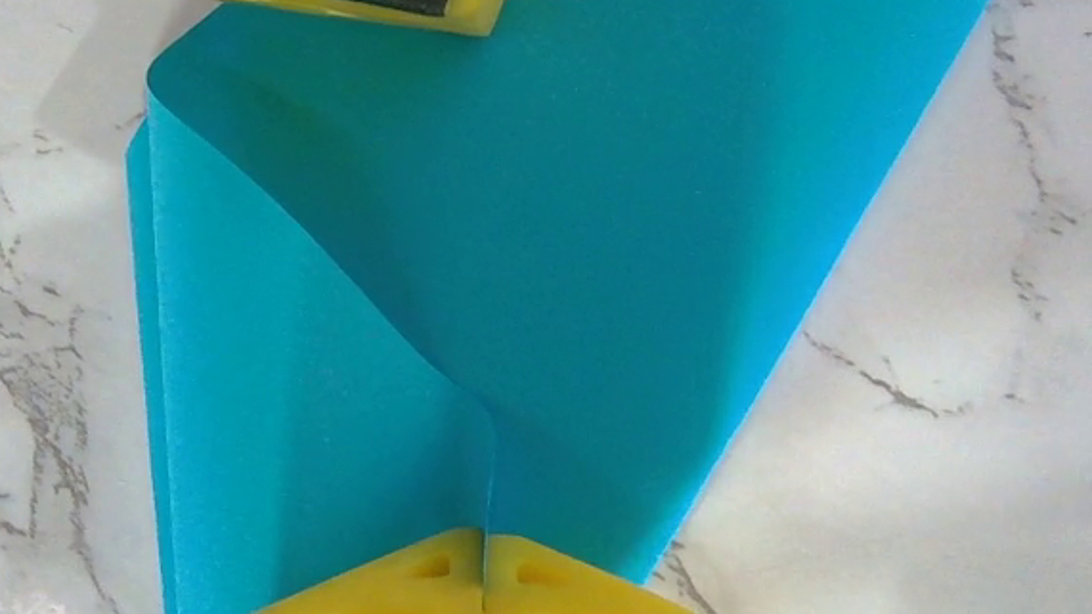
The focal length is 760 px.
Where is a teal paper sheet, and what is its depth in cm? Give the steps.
Position in the image: (465, 282)
Opposite edges: (137, 258), (876, 189)
Size in the image = √((876 − 137)² + (258 − 189)²) = 742 px
Real size ≈ 10.7 cm
Depth = focal length × real size ÷ size in the image = 760 × 10.7 ÷ 742 = 11.0 cm
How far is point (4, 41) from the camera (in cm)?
12.5
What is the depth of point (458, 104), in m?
0.11
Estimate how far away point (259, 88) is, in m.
0.12
